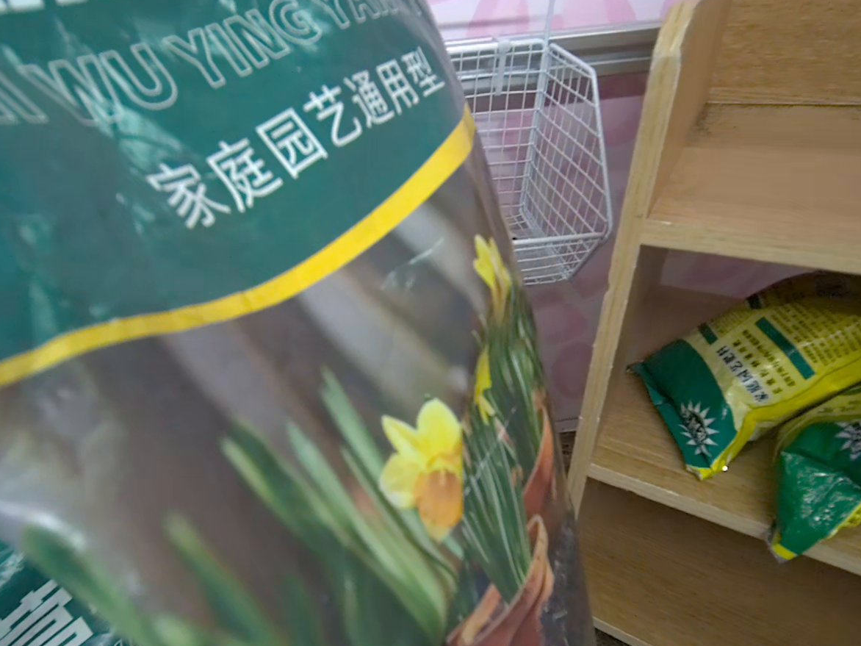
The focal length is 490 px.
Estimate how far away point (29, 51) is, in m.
0.074
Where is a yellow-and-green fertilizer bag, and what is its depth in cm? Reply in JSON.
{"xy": [820, 328], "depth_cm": 28.1}
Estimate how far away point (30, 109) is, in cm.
7.1
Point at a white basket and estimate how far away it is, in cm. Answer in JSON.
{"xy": [532, 90], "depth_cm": 40.1}
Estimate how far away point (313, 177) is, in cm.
9.7
